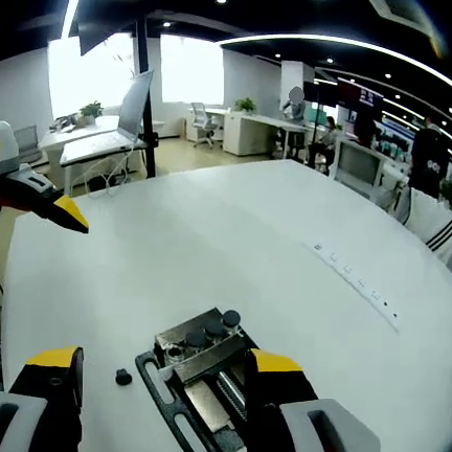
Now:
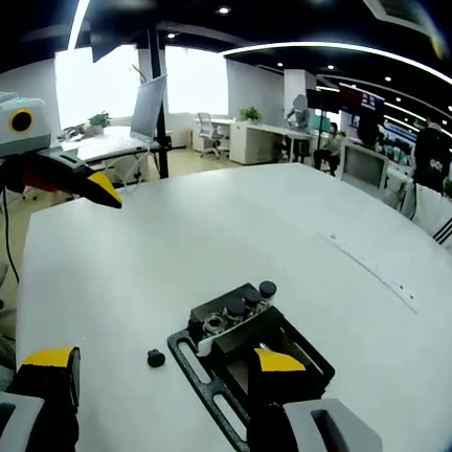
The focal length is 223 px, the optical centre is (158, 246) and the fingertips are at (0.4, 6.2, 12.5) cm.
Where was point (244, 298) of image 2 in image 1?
[205, 330]
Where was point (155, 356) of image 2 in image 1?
[123, 376]
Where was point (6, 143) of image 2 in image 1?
out of view
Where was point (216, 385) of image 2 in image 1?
[177, 406]
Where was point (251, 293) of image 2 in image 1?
[214, 324]
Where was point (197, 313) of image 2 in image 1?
[160, 339]
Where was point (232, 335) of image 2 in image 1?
[192, 363]
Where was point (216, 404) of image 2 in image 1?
[176, 423]
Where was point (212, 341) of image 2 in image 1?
[172, 369]
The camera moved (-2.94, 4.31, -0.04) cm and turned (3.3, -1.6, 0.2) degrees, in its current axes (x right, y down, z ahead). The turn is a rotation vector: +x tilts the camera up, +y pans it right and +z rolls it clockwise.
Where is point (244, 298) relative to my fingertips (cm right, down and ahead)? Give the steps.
Match in image 1: (205, 330)
Lens distortion: small
With the camera's turn undone = (205, 330) rotated by (-3.3, 1.6, -0.2) degrees = (213, 345)
Shift in y = 345 - 298 = 47 px
Pixels from centre = 345 - 246 = 99 px
Depth = (focal length * move down - pixels from centre * move ahead) / shift = (223 * 4.31 - 99 * (-0.04)) / 47 = (961.13 - (-3.96)) / 47 = 965.09 / 47 = 20.5 cm
Right of the camera ~ 8.5 cm
Down from the camera ~ 5.2 cm
Offset = (right, down, depth) - fingertips = (8.5, 5.2, 20.5) - (0.4, 6.2, 12.5) = (8.1, -1.0, 8.0) cm
Between the fingers? no
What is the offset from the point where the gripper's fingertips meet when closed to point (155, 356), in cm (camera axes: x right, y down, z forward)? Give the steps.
Match in image 1: (123, 376)
Lens distortion: too large to triangulate
Estimated depth ~ 20.5 cm
Right of the camera ~ -0.3 cm
Down from the camera ~ 11.1 cm
Offset = (right, down, depth) - fingertips = (-0.3, 11.1, 20.5) - (0.4, 6.2, 12.5) = (-0.7, 4.9, 8.0) cm
Between the fingers? no
